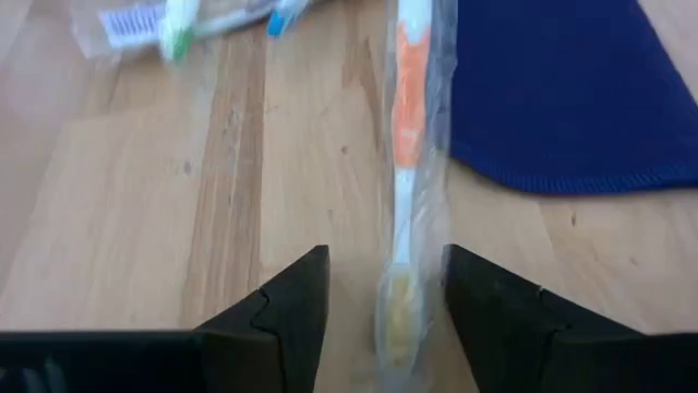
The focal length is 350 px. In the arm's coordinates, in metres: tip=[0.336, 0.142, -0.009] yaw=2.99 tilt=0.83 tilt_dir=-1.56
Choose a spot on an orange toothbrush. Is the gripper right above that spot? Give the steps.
Orange toothbrush: at (411, 174)
Where the gripper would land: (384, 258)
Offset right in the image ≈ 0.011 m
Offset up in the image ≈ 0.027 m
Image right, in the arm's axes = (cos(yaw), sin(yaw)) = (cos(2.99), sin(2.99)) = (-0.989, 0.151)
Image up, in the arm's axes = (-sin(yaw), cos(yaw)) = (-0.151, -0.989)
Move = offset right × image right + offset up × image up = 0.011 × (-0.989, 0.151) + 0.027 × (-0.151, -0.989) = (-0.015, -0.025) m
Goal = tip + move = (0.336, 0.142) + (-0.015, -0.025) = (0.321, 0.117) m
Length of the move = √((-0.015)² + (-0.025)²) = 0.029 m
Lined up (within 0.02 m)? 0.029 ≥ 0.02, so no
